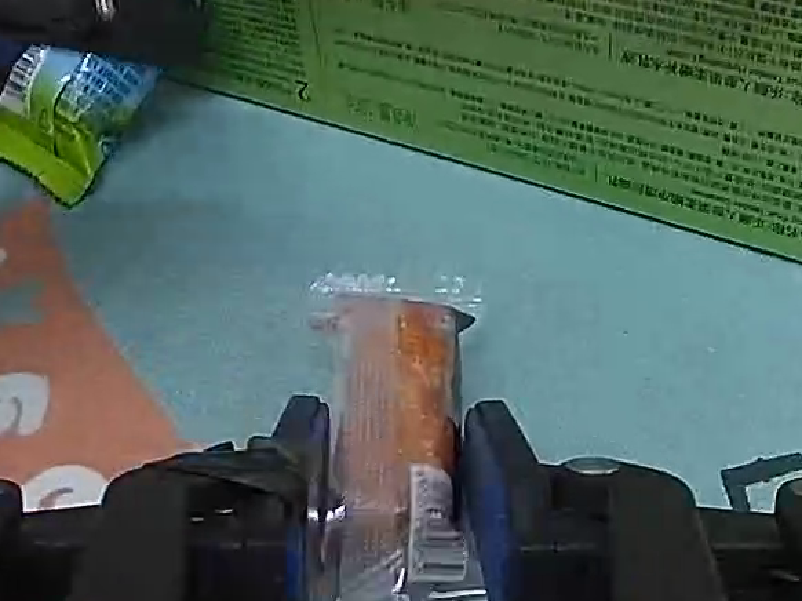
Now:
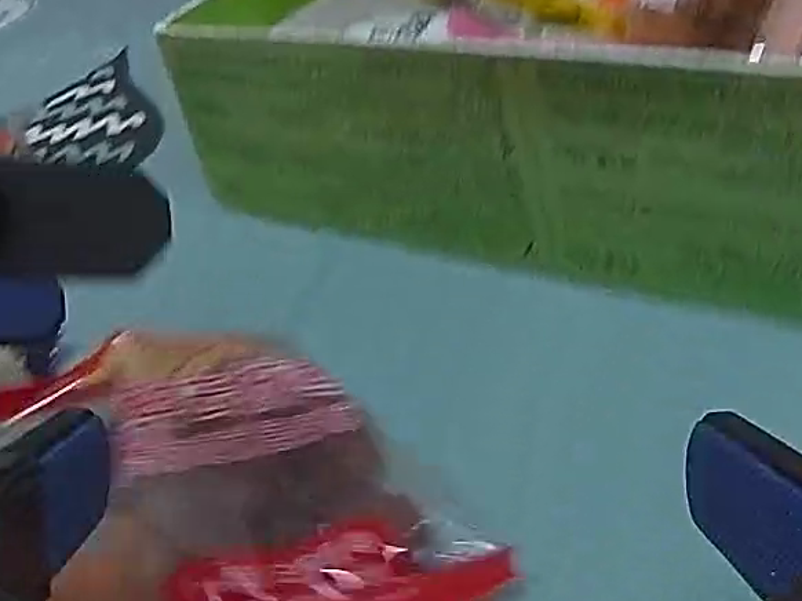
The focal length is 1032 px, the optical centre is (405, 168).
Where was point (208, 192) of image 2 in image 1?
hidden
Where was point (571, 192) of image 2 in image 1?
[346, 29]
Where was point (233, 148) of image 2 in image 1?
out of view
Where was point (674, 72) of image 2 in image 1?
out of view
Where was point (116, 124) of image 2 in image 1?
out of view
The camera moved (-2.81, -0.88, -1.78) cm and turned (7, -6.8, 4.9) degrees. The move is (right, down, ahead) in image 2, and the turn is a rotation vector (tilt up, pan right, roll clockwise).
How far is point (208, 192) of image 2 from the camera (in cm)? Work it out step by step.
Same point in image 1: hidden, so can't triangulate
Estimated depth ≈ 37.0 cm
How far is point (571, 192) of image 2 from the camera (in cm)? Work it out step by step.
Same point in image 1: (346, 29)
Lens distortion: small
Corrected for the turn = (346, 29) rotated by (-7, 6.8, -4.9) degrees = (462, 156)
Shift in x = 462 - 571 = -109 px
Pixels from centre = 462 - 405 = 57 px
Depth = (focal length × move right - pixels from centre × move ahead) / shift = (1032 × (-2.81) - 57 × (-1.78)) / (-109) = (-2899.92 - (-101.46)) / (-109) = -2798.46 / (-109) = 25.7 cm
